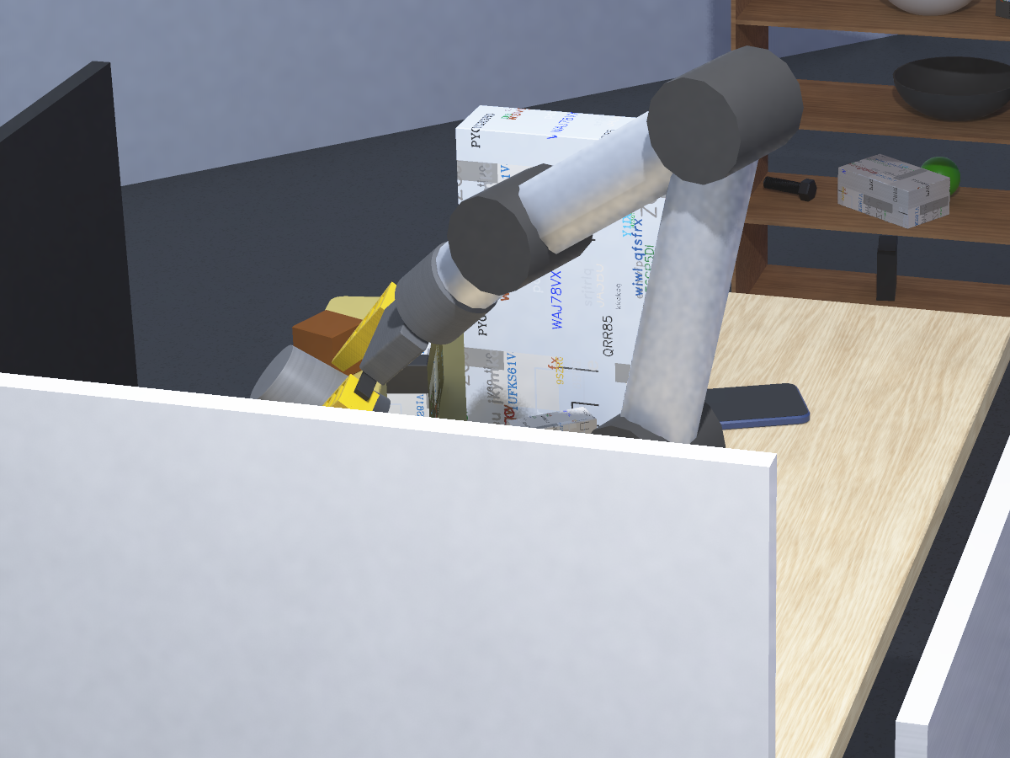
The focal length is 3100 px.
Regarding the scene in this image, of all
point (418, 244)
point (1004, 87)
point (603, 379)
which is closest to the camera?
point (603, 379)

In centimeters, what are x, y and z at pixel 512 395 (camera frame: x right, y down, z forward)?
(0.7, 1.4, 261.3)

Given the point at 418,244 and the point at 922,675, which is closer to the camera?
the point at 922,675

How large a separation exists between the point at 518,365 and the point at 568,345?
0.050 m

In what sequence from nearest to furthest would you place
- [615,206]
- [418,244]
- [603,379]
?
[615,206]
[603,379]
[418,244]

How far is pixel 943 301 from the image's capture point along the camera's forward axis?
4.914 m

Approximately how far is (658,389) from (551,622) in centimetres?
33.2

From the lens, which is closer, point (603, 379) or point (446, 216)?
point (603, 379)

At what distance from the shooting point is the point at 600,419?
259.5 centimetres

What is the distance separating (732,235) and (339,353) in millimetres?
446

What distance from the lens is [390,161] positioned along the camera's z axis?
562.3cm

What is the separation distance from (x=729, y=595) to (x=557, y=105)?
13.195ft

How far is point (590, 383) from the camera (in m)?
2.585

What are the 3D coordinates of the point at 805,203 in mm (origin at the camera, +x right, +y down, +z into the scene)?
(473, -276, 4880)

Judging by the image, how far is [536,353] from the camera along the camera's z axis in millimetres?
2590

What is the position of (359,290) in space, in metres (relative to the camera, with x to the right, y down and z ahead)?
(-0.237, -0.143, 5.049)

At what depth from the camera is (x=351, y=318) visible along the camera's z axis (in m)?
2.864

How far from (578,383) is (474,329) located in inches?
3.90

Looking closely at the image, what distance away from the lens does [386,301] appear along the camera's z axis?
2.474 metres

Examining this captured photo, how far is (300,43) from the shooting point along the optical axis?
561.2 cm

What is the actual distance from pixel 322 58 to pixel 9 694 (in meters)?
3.616

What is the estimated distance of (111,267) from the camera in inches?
125.93

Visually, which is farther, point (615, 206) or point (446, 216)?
point (446, 216)
